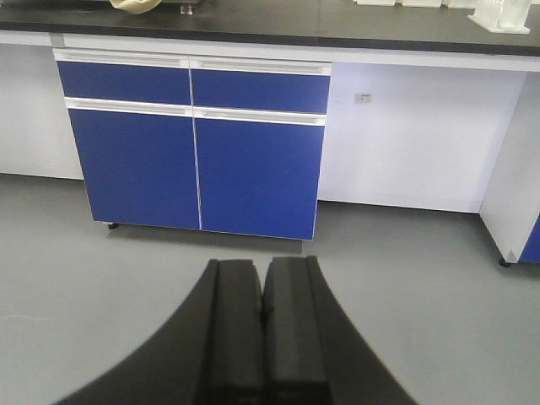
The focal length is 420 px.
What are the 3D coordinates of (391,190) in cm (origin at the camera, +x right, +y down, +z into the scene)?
(51.0, 2.8, 165.1)

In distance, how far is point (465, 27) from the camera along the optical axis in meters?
1.173

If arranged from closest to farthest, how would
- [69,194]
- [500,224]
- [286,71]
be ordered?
[286,71] → [500,224] → [69,194]

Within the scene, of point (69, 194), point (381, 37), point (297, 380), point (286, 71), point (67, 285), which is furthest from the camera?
point (69, 194)

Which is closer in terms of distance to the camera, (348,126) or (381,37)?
(381,37)

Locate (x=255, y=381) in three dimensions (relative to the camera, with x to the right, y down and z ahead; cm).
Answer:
(-0.1, 3.6, 7.5)

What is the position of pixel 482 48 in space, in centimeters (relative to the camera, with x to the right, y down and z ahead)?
(53.2, -32.7, 101.5)

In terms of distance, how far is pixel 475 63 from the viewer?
1036mm

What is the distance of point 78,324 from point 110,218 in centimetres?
39.1

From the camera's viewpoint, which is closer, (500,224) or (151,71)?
(151,71)

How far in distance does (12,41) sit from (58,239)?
26.86 inches

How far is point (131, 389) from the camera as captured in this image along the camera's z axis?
0.212 ft

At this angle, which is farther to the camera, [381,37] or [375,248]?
[375,248]

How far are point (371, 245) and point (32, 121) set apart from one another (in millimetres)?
1405

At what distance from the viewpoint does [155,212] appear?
1423 mm

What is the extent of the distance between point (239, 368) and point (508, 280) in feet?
5.094

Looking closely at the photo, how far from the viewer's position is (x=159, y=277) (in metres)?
1.344

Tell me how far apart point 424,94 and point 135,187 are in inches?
40.81

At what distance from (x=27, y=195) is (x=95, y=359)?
0.928m

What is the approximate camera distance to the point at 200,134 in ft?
4.113

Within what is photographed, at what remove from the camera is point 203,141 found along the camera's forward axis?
126.4 centimetres

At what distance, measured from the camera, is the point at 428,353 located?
3.700ft

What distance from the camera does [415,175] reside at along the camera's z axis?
1604mm
